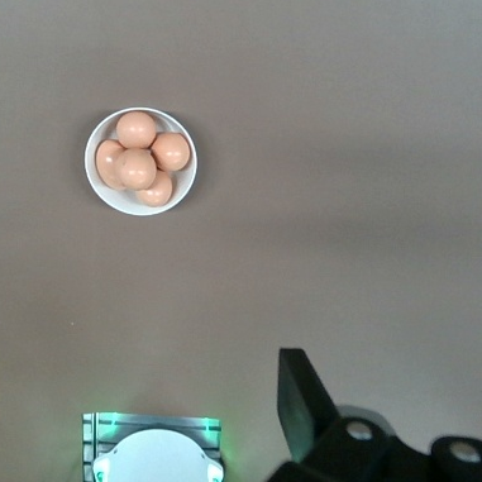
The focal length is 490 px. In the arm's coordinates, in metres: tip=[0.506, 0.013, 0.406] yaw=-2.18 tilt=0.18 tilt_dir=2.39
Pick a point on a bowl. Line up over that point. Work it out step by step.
Bowl: pixel (124, 203)
Where the gripper would land: (166, 134)
Offset right in the picture ≈ -0.048 m
Offset up in the picture ≈ -0.078 m
Picture right, in the arm's axes = (cos(yaw), sin(yaw)) = (cos(-2.18), sin(-2.18)) = (-0.572, -0.820)
Picture up, in the arm's axes = (-sin(yaw), cos(yaw)) = (0.820, -0.572)
Move = offset right × picture right + offset up × picture up = -0.048 × (-0.572, -0.820) + (-0.078) × (0.820, -0.572) = (-0.037, 0.084) m
Target = tip + move = (0.506, 0.013) + (-0.037, 0.084) = (0.469, 0.097) m
Distance to move = √((-0.037)² + 0.084²) = 0.092 m
Already lined up (within 0.02 m)? 0.092 ≥ 0.02, so no
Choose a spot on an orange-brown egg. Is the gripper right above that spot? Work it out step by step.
Orange-brown egg: pixel (172, 152)
Where the gripper would land: (166, 134)
Offset right in the picture ≈ 0.006 m
Offset up in the picture ≈ -0.016 m
Picture right, in the arm's axes = (cos(yaw), sin(yaw)) = (cos(-2.18), sin(-2.18)) = (-0.572, -0.820)
Picture up, in the arm's axes = (-sin(yaw), cos(yaw)) = (0.820, -0.572)
Move = offset right × picture right + offset up × picture up = 0.006 × (-0.572, -0.820) + (-0.016) × (0.820, -0.572) = (-0.017, 0.004) m
Target = tip + move = (0.506, 0.013) + (-0.017, 0.004) = (0.489, 0.017) m
Distance to move = √((-0.017)² + 0.004²) = 0.017 m
Lined up (within 0.02 m)? 0.017 < 0.02, so yes
